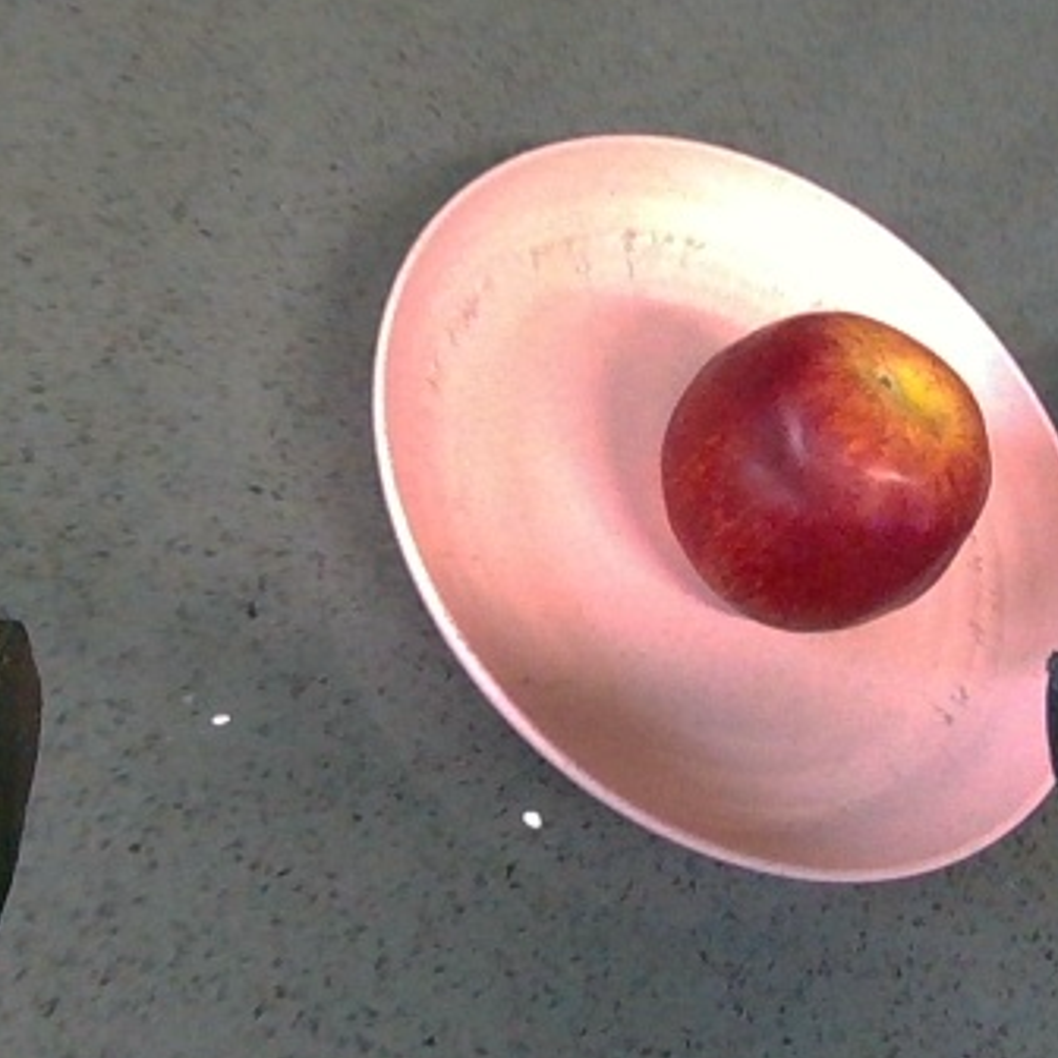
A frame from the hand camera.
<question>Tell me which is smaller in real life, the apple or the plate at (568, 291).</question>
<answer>the apple</answer>
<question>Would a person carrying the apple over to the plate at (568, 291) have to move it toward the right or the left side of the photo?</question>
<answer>left</answer>
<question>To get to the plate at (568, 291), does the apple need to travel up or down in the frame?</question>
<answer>up</answer>
